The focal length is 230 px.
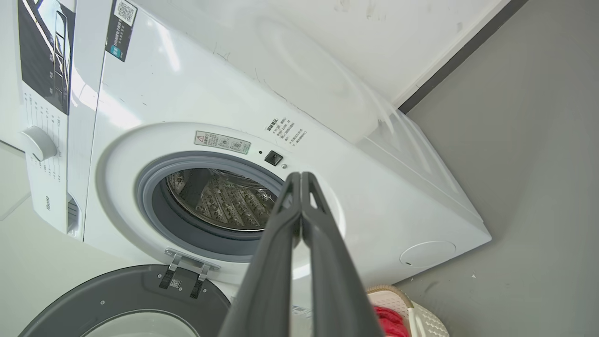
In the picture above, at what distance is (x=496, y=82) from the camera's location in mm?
637

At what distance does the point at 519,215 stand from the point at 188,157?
644 millimetres

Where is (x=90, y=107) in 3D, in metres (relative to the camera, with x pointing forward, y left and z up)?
(0.309, 0.285, 0.078)

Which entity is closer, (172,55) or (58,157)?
(172,55)

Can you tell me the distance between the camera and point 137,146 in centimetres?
36.3

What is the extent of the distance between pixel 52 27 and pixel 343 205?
0.453 m

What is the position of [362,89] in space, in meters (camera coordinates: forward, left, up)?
(0.655, -0.185, 0.214)

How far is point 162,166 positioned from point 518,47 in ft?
3.093

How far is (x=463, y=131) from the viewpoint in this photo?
66.3 centimetres

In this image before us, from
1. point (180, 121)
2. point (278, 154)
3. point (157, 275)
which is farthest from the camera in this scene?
point (157, 275)

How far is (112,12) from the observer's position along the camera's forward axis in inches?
9.26

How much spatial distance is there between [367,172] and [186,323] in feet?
1.760

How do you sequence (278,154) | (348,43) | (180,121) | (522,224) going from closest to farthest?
(180,121)
(278,154)
(522,224)
(348,43)

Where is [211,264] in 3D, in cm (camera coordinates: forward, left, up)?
(60.0, 22.4, -26.0)

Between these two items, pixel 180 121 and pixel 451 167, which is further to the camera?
pixel 451 167

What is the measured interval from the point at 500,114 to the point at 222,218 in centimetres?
85.7

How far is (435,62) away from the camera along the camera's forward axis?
0.796 metres

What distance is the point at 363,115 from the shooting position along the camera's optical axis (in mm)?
465

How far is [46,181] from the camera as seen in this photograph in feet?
1.381

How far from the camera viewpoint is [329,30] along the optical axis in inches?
29.84

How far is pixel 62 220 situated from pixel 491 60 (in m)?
1.218

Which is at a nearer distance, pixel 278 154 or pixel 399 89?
pixel 278 154

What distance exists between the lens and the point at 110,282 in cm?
48.7
